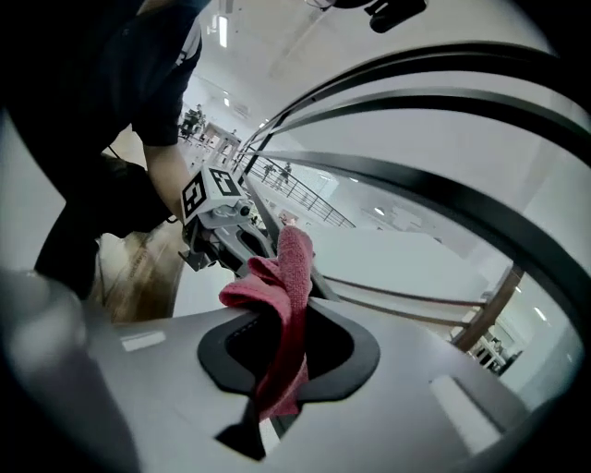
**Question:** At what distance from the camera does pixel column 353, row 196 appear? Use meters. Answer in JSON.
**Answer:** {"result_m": 6.428}

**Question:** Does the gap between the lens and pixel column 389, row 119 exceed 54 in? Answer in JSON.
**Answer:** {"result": true}

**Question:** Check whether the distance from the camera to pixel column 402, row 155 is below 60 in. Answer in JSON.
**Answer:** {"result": false}

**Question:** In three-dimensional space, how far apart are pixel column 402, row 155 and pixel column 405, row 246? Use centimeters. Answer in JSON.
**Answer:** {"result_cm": 347.1}

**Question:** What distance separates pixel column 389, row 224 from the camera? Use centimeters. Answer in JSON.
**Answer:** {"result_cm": 534.0}

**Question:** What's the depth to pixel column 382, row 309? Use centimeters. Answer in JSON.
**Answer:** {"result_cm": 104.5}

